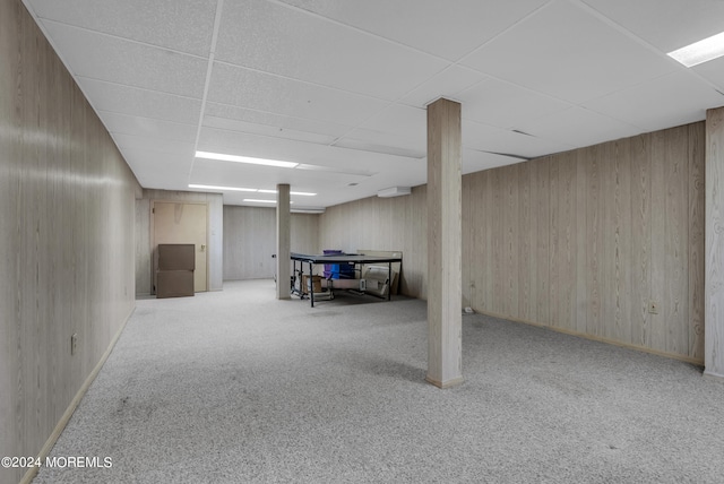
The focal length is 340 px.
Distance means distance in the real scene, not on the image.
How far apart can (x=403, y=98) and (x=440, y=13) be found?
1.02 meters

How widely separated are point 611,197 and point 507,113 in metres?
1.84

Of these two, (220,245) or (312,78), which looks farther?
(220,245)

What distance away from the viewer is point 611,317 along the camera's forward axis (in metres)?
3.81

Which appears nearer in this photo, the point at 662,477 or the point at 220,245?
the point at 662,477

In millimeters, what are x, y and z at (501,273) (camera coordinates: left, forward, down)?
(-2088, 5078, 465)

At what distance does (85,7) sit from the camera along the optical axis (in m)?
1.62

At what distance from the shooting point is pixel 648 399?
96.3 inches

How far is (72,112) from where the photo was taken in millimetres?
2309

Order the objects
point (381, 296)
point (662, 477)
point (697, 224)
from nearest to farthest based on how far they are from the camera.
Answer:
point (662, 477) → point (697, 224) → point (381, 296)

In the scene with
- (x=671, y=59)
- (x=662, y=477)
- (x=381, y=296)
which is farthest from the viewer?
(x=381, y=296)

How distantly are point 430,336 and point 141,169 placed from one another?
4976 mm

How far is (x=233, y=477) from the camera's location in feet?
5.28

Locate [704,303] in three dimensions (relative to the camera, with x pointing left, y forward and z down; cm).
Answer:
(-314, 312, 57)

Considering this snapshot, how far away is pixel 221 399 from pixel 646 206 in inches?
172

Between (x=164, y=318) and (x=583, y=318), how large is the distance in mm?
5621

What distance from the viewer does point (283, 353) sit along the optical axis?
11.2 ft

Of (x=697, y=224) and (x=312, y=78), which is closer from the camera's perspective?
(x=312, y=78)

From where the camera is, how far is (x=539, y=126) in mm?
3311

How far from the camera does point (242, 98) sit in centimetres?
270

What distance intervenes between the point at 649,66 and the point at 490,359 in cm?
258

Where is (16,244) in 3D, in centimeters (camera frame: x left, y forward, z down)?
(152, 150, 1)

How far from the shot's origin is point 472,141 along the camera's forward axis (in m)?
3.85
